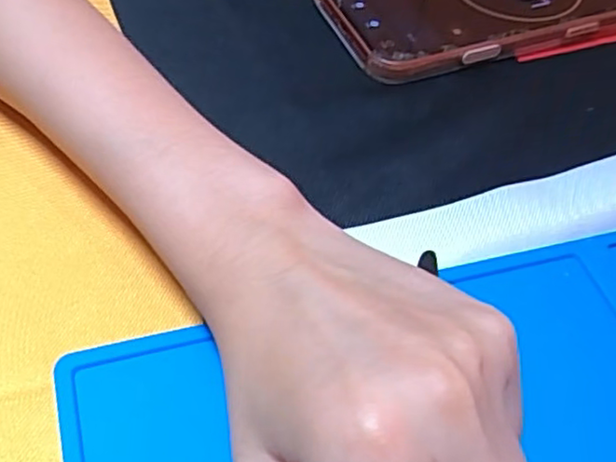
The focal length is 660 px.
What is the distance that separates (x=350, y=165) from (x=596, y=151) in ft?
0.341

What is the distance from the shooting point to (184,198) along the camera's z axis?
198mm

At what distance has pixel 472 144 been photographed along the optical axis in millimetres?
281

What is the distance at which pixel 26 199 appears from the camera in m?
0.243

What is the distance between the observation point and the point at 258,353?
173 millimetres

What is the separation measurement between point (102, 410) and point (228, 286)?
0.058 meters

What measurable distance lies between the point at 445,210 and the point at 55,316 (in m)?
0.150

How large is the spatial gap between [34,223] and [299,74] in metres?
0.137

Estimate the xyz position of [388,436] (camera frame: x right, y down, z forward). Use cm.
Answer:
(1.6, 4.1, 13.3)

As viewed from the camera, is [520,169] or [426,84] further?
[426,84]

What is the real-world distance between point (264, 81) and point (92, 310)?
0.447 ft

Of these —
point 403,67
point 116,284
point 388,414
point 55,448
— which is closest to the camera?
point 388,414

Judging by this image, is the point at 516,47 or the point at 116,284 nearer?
the point at 116,284

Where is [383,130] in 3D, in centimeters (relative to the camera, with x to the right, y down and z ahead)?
(3.1, -4.2, 28.1)

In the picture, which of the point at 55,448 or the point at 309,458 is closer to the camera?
the point at 309,458

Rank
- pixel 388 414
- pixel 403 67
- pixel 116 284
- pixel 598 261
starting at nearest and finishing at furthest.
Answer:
pixel 388 414 < pixel 116 284 < pixel 598 261 < pixel 403 67

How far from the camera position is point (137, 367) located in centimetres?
20.6

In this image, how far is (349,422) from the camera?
135mm

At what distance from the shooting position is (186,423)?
0.663ft

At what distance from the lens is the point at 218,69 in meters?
0.302

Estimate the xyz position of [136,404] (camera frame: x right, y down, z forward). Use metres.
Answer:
(-0.054, 0.054, 0.201)

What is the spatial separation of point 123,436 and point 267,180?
9.0 cm

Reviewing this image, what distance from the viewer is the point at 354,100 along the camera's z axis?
29.6cm
